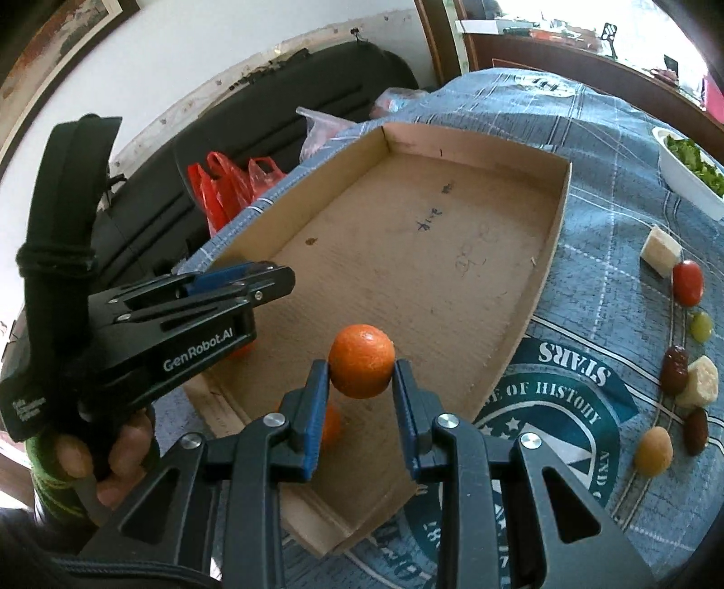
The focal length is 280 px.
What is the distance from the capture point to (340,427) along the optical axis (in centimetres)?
13.8

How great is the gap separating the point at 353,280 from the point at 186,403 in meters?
0.15

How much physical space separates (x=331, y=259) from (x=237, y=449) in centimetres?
16.4

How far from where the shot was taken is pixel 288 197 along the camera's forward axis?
22.6 centimetres

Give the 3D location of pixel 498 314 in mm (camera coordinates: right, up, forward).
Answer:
(81, -9, 146)

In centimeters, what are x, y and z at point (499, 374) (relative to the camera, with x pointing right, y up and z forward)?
(5.6, -3.0, 9.8)

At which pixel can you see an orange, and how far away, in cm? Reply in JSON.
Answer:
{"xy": [361, 360], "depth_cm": 10.9}

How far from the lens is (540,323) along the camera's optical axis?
0.447ft

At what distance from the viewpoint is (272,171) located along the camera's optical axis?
730mm

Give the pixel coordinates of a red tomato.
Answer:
(688, 282)

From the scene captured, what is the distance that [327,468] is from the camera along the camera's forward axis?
5.01 inches

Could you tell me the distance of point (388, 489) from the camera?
4.45 inches

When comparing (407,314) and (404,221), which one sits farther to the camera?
(404,221)

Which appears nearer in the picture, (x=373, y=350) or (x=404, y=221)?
(x=373, y=350)

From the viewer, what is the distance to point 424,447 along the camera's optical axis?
6.9cm

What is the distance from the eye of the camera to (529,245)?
164 mm

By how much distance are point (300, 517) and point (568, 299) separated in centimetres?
18.8

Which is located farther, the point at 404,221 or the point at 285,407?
the point at 404,221

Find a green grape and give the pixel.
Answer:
[702,326]

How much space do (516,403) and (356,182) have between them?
237 mm

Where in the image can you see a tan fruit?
[653,451]
